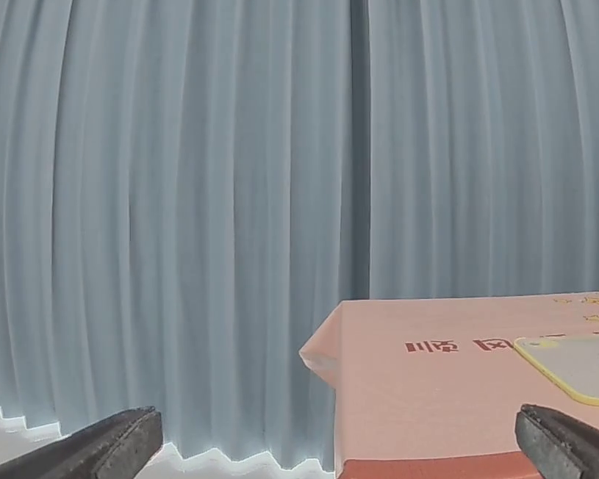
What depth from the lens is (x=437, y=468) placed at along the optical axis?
8.31 inches

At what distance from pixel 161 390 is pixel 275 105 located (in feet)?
3.837

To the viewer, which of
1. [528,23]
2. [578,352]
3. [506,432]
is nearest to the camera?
[506,432]

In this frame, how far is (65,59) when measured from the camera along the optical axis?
1.383 meters

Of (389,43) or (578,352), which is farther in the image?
(389,43)

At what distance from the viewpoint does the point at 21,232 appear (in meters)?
1.426

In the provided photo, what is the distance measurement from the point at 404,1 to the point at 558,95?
2.243 ft

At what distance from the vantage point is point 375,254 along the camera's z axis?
4.008 feet

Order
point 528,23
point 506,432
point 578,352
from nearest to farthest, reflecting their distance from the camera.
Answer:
point 506,432
point 578,352
point 528,23

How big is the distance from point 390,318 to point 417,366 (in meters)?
0.224

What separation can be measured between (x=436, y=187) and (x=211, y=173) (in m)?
0.791

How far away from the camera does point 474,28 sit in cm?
120.4

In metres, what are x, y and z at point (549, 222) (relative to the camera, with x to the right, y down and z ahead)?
(0.886, -0.055, 1.194)

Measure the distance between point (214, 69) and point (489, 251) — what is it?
119.0cm

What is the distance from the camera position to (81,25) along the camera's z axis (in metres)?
1.371

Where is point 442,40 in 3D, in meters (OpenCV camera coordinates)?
(0.518, -0.731, 1.238)

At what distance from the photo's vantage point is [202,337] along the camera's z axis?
1379 mm

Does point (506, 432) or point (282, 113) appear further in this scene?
point (282, 113)

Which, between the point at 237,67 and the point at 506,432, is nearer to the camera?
the point at 506,432

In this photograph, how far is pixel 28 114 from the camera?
1.402 m

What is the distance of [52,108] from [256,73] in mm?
882

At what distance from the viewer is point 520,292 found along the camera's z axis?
1.240 m

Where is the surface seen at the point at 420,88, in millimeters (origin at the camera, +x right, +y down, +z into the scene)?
(420, -533, 1246)
